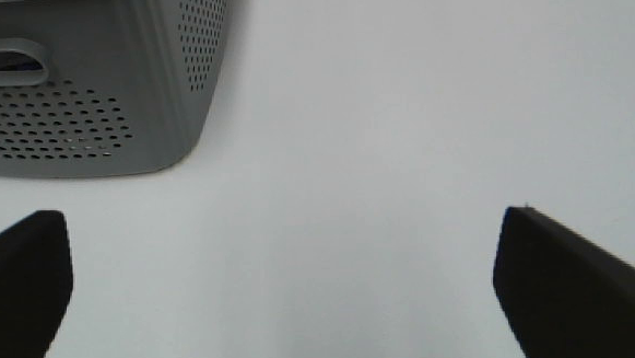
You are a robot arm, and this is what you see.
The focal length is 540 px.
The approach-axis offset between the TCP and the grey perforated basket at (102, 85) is 21.7 centimetres.
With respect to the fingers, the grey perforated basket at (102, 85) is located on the left.
